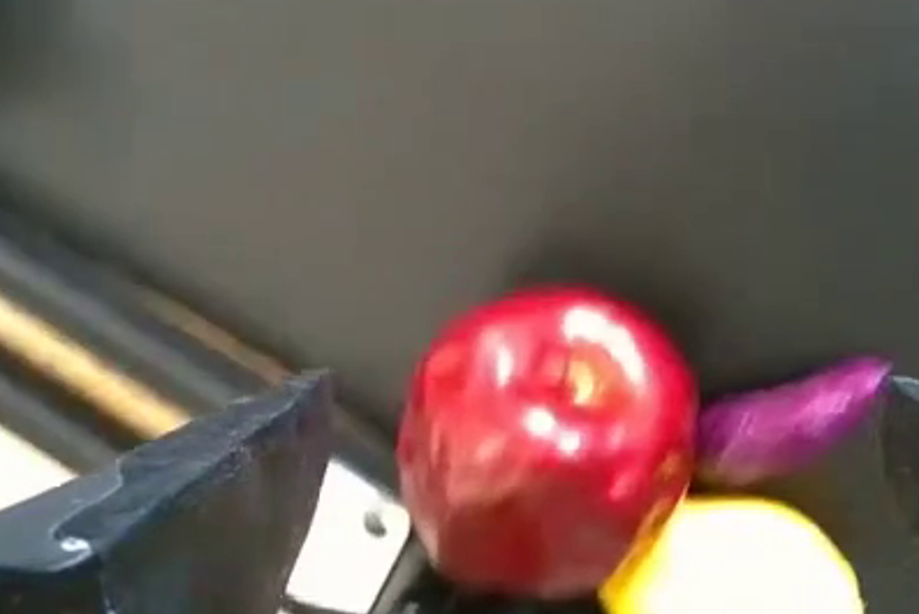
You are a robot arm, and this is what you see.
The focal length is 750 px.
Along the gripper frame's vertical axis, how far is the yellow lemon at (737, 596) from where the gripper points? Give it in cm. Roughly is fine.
The gripper's vertical error to the yellow lemon at (737, 596), expressed in its own frame, is 11 centimeters down.
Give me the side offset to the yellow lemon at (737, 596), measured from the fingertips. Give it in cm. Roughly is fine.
Roughly 6 centimeters to the right for the yellow lemon at (737, 596).
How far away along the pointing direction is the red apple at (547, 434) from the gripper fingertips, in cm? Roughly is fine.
7 centimeters along the approach axis.
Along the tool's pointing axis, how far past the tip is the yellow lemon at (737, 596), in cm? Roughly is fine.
Approx. 8 centimeters.
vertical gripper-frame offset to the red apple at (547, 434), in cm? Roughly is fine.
Roughly 5 centimeters down.
